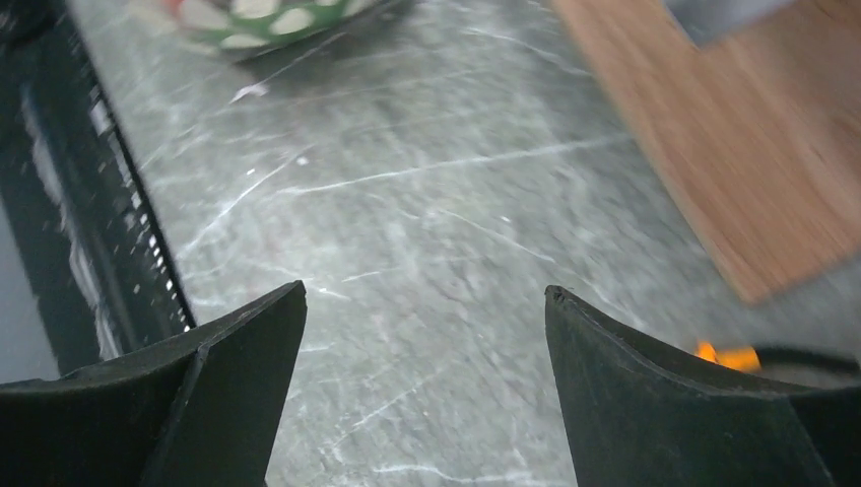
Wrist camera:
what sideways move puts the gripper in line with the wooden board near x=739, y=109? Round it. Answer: Right: 8 in.
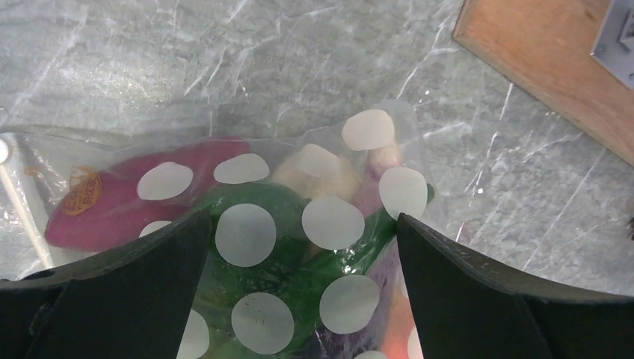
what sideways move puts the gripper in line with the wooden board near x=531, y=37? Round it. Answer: Right: 8 in.
